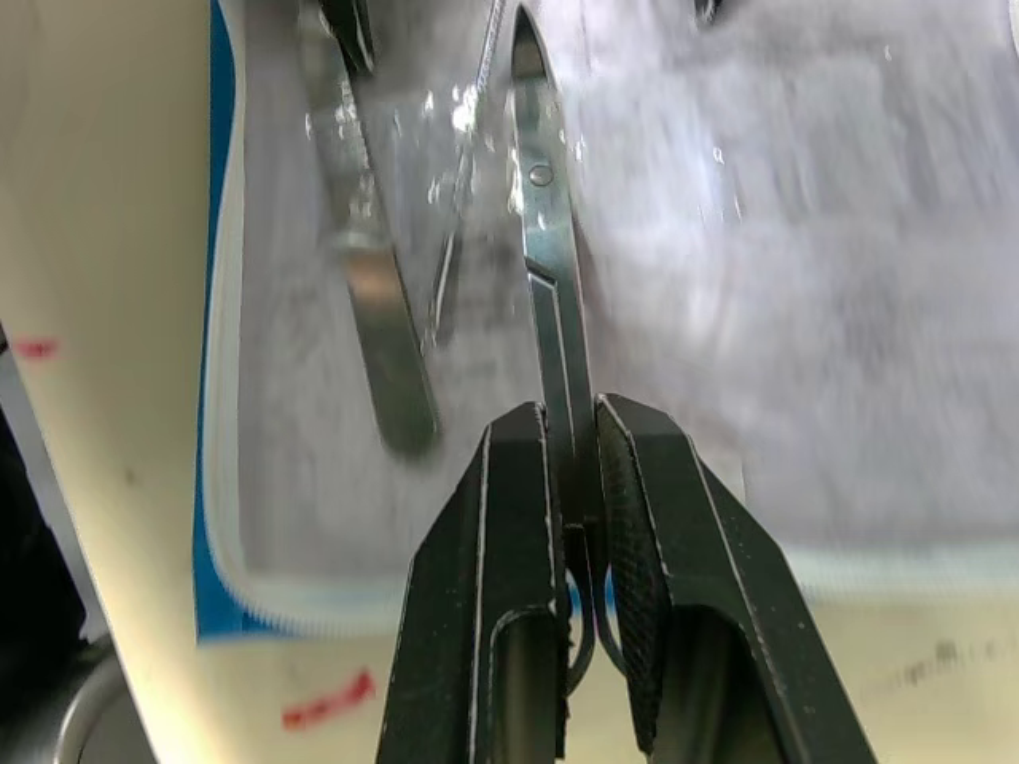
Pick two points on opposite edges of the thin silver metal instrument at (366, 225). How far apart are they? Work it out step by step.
True size ≈ 1.2 cm
Opposite edges: (331, 235), (386, 220)
Apparent size = √((386 − 331)² + (235 − 220)²) = 57 px
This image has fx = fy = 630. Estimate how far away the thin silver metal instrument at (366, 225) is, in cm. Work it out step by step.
Distance = focal length × true size / apparent size = 630 × 1.2 / 57 = 13.3 cm
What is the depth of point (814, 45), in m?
0.133
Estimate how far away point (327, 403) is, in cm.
13.2
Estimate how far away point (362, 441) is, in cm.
13.1
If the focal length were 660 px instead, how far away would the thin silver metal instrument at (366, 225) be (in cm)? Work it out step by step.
Distance = focal length × true size / apparent size = 660 × 1.2 / 57 = 13.9 cm
